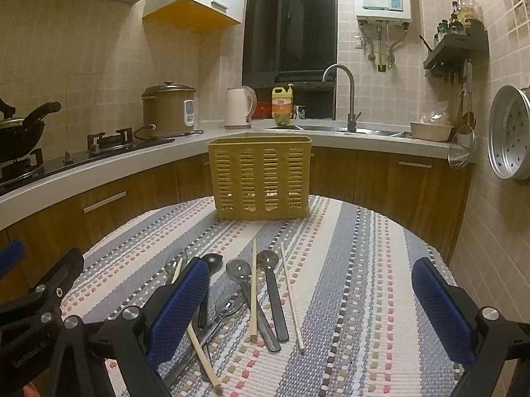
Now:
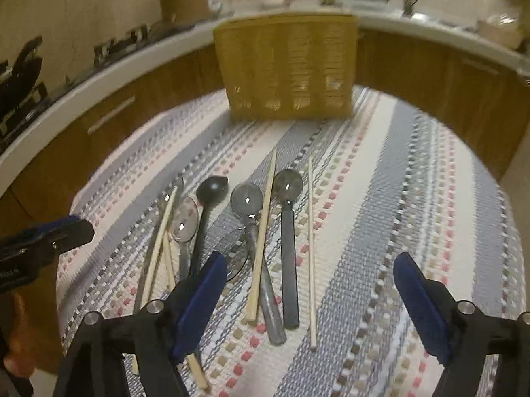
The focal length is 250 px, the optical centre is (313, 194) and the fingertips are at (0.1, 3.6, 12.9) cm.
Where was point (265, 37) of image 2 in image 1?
[244, 154]
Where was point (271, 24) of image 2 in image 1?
[249, 144]
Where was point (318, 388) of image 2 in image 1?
[311, 379]
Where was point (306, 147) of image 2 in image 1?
[277, 237]
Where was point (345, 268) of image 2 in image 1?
[316, 303]
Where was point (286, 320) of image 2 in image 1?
[279, 337]
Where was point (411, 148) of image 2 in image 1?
[355, 231]
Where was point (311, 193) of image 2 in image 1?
[285, 263]
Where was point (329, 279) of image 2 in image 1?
[306, 310]
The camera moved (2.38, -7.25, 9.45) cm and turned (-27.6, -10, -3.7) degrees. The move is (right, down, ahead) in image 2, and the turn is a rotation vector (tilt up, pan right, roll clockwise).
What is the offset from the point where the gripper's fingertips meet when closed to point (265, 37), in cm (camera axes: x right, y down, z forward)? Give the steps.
In image 1: (244, 154)
Lens distortion: too large to triangulate
Estimated depth ≈ 25.7 cm
Right of the camera ≈ -5.8 cm
Down from the camera ≈ -19.1 cm
From the fingertips = (right, down, depth) - fingertips = (-5.8, -19.1, 25.7) - (0.1, 3.6, 12.9) = (-5.9, -22.7, 12.8) cm
Between the fingers? no
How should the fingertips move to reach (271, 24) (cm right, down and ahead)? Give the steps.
In image 1: (249, 144)
Lens distortion: too large to triangulate
Estimated depth ≈ 24.4 cm
Right of the camera ≈ -4.9 cm
Down from the camera ≈ -20.1 cm
From the fingertips = (right, down, depth) - fingertips = (-4.9, -20.1, 24.4) - (0.1, 3.6, 12.9) = (-5.0, -23.7, 11.5) cm
Between the fingers? no
